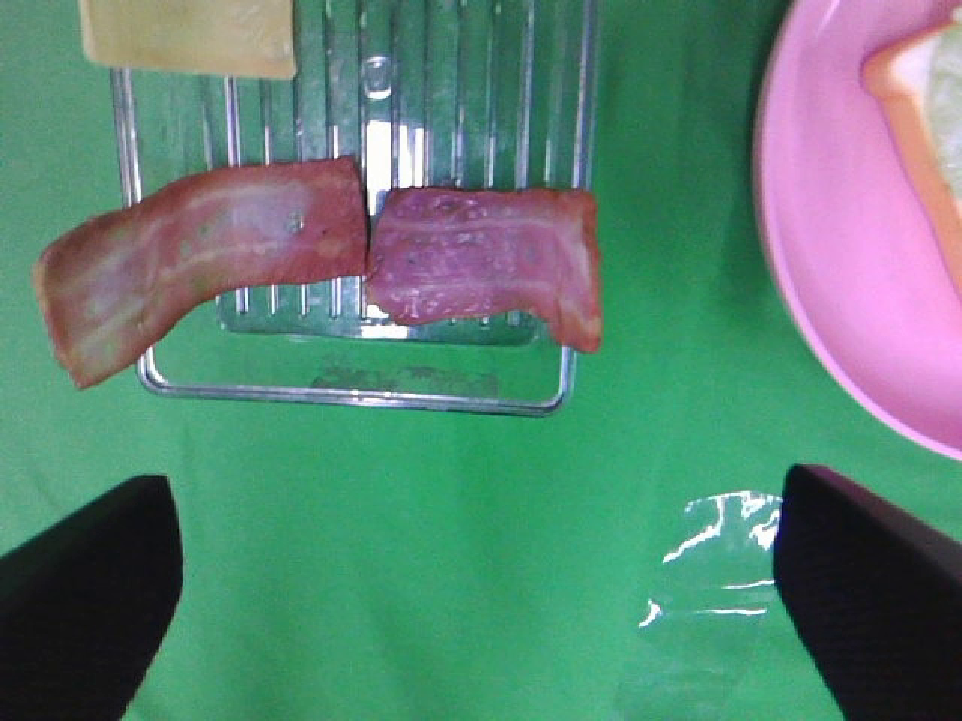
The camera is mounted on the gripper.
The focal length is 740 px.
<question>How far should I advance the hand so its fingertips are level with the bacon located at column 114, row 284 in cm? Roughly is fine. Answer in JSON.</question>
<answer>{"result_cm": 10}</answer>
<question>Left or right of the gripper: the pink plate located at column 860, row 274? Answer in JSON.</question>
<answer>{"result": "right"}</answer>
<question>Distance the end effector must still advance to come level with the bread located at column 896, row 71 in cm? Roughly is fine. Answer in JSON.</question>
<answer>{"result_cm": 14}</answer>
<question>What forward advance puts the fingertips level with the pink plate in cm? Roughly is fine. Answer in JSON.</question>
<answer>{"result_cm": 15}</answer>
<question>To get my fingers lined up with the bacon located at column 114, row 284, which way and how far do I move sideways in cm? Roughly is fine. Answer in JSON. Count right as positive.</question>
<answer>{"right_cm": -10}</answer>
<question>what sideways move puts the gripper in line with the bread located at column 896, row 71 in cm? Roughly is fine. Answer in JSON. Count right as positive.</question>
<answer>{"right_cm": 13}</answer>
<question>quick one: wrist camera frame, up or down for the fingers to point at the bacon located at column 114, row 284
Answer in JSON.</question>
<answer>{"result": "up"}</answer>
